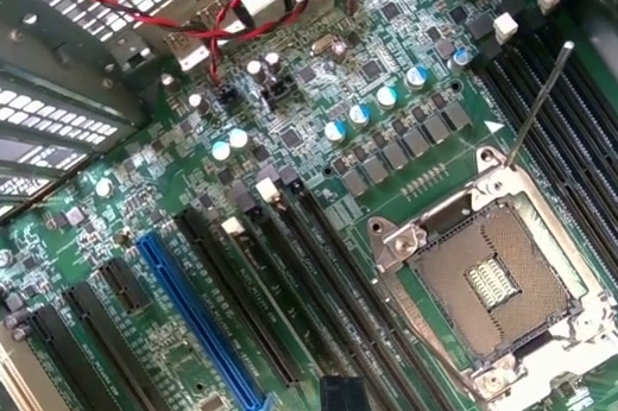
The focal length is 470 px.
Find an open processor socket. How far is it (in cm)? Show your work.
Position in the image: (496, 279)
Opposite edges: (420, 335), (571, 238)
Apparent size = √((571 − 420)² + (335 − 238)²) = 179 px
True size ≈ 7.8 cm
Depth = focal length × true size / apparent size = 470 × 7.8 / 179 = 20.5 cm
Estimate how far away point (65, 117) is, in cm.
16.4
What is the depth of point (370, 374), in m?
0.203
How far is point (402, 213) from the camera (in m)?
0.206
